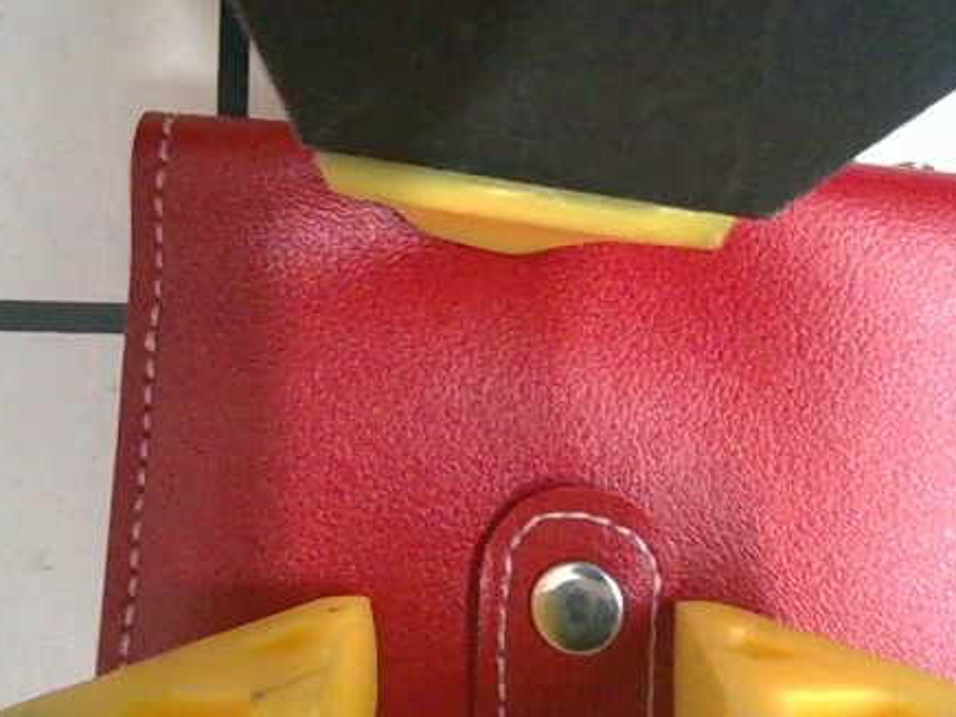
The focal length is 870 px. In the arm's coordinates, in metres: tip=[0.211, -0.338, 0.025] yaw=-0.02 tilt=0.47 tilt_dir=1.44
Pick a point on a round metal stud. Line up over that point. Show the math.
Round metal stud: at (577, 606)
Spot straight below the gripper: (522, 636)
Offset right in the picture ≈ 0.006 m
Offset up in the picture ≈ 0.004 m
Picture right, in the arm's axes = (cos(yaw), sin(yaw)) = (cos(-0.02), sin(-0.02)) = (1.000, -0.020)
Picture up, in the arm's axes = (-sin(yaw), cos(yaw)) = (0.020, 1.000)
Move = offset right × picture right + offset up × picture up = 0.006 × (1.000, -0.020) + 0.004 × (0.020, 1.000) = (0.006, 0.004) m
Target = tip + move = (0.211, -0.338) + (0.006, 0.004) = (0.217, -0.334) m
Distance to move = √(0.006² + 0.004²) = 0.007 m
Lined up before the move (within 0.02 m)? 0.007 < 0.02, so yes
